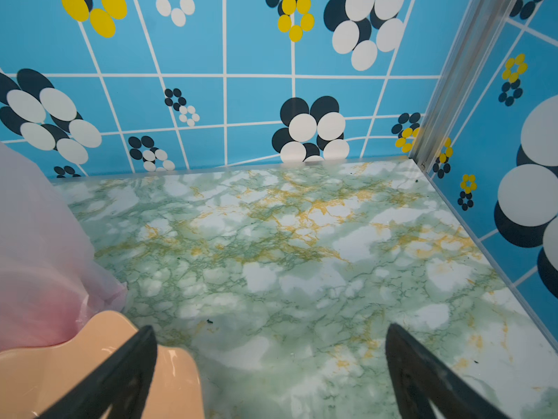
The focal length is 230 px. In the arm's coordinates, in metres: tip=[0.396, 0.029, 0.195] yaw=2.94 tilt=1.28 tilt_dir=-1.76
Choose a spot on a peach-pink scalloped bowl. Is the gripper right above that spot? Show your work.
Peach-pink scalloped bowl: pixel (43, 370)
Going straight down, the gripper lands at: (274, 411)
Offset right in the image ≈ -0.213 m
Offset up in the image ≈ 0.026 m
Image right, in the arm's axes = (cos(yaw), sin(yaw)) = (cos(2.94), sin(2.94)) = (-0.980, 0.200)
Image up, in the arm's axes = (-sin(yaw), cos(yaw)) = (-0.200, -0.980)
Move = offset right × image right + offset up × image up = -0.213 × (-0.980, 0.200) + 0.026 × (-0.200, -0.980) = (0.204, -0.068) m
Goal = tip + move = (0.396, 0.029) + (0.204, -0.068) = (0.600, -0.039) m
Length of the move = √(0.204² + (-0.068)²) = 0.215 m
Lined up (within 0.02 m)? 0.215 ≥ 0.02, so no
